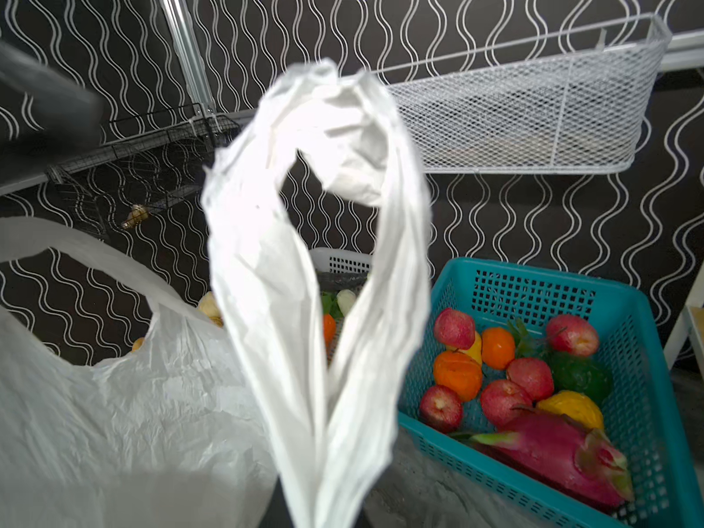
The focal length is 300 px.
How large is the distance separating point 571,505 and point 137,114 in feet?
2.766

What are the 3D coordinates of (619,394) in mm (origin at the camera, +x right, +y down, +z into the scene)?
(327, 151, 418)

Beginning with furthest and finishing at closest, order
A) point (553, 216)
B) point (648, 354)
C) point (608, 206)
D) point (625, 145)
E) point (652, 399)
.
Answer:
point (553, 216), point (608, 206), point (648, 354), point (652, 399), point (625, 145)

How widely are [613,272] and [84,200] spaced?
0.908m

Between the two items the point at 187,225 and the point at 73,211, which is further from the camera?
the point at 187,225

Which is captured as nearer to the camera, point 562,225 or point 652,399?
point 652,399

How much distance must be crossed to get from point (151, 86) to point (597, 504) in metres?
0.906

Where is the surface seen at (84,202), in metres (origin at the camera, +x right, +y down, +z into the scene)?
(-0.511, -0.110, 0.498)

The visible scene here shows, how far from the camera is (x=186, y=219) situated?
2.284ft

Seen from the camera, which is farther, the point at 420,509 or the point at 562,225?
the point at 562,225

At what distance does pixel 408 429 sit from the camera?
1.107 ft

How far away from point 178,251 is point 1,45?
27.84 inches

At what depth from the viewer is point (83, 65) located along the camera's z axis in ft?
1.532

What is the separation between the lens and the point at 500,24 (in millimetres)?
419

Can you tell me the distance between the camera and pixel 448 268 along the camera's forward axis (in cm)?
57.0

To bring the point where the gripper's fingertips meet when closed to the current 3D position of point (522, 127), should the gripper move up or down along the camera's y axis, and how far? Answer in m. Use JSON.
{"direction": "up", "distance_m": 0.186}

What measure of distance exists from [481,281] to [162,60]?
2.600 feet

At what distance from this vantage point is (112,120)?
1.707ft

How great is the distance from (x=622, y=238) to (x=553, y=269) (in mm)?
91

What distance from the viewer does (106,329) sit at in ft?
1.863

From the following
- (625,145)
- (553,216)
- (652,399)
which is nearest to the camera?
(625,145)

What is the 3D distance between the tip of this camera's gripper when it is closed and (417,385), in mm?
381

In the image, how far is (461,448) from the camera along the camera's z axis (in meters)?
0.317

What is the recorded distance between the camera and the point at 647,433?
1.138ft

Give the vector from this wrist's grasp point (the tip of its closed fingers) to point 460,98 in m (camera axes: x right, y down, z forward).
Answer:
(0.134, -0.226, 0.256)

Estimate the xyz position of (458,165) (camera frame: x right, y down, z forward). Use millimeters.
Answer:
(130, -116, 388)

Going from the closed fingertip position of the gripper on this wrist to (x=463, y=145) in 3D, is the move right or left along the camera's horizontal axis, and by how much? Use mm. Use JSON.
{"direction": "right", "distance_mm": 146}
